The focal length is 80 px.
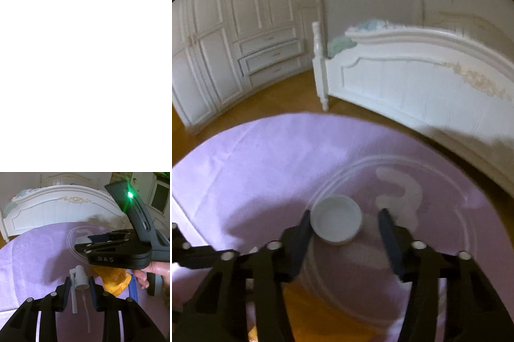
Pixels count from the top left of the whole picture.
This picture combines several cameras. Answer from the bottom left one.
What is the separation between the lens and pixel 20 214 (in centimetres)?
56.8

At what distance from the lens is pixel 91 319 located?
0.294ft

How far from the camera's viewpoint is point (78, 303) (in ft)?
0.34

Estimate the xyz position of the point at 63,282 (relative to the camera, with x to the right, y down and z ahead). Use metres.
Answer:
(-0.033, 0.040, 0.118)

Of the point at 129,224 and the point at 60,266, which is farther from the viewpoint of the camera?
the point at 129,224

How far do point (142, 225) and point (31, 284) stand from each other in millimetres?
168

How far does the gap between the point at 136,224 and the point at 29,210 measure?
92.8cm

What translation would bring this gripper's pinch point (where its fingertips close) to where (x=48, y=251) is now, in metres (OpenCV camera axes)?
(-0.063, -0.049, 0.018)

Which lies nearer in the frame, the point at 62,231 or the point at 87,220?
the point at 62,231

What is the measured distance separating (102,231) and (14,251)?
9.79 inches

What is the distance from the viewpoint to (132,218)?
72 millimetres

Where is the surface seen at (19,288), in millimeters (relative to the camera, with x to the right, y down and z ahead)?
(-101, 48, 87)

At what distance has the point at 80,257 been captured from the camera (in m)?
0.16

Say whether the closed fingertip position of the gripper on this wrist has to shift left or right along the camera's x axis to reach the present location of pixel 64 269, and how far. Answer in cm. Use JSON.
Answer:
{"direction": "left", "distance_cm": 2.7}

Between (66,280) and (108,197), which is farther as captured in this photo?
(108,197)

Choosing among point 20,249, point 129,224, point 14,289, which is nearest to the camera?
point 14,289

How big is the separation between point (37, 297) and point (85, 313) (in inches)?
2.87

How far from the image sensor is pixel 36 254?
13.5 cm

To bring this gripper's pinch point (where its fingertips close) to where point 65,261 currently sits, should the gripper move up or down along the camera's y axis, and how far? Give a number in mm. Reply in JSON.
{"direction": "up", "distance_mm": 30}

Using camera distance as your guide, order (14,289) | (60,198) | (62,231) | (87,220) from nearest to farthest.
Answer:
(14,289), (62,231), (60,198), (87,220)

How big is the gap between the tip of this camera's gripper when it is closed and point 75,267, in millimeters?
25

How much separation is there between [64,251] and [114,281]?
0.357ft

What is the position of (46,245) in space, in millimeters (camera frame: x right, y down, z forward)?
(-81, -24, 154)

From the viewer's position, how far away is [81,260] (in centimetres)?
15.5

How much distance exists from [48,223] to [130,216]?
91.8 centimetres

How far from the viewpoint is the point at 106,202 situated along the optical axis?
73.3 centimetres

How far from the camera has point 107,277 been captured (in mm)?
116
